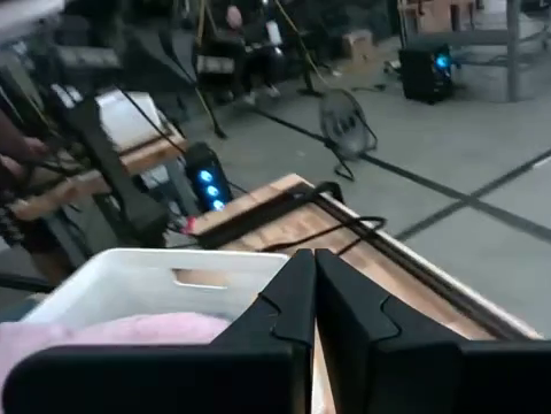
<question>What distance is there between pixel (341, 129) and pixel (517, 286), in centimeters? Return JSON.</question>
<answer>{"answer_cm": 162.0}</answer>
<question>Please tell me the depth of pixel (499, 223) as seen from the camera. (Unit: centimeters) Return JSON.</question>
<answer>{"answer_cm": 185.5}</answer>
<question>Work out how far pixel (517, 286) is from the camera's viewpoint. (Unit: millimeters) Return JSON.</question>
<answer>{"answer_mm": 1502}</answer>
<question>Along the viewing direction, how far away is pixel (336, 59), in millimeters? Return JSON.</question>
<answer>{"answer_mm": 4615}</answer>
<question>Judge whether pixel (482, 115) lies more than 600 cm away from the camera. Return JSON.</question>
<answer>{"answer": false}</answer>
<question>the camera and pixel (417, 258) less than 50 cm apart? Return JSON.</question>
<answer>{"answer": false}</answer>
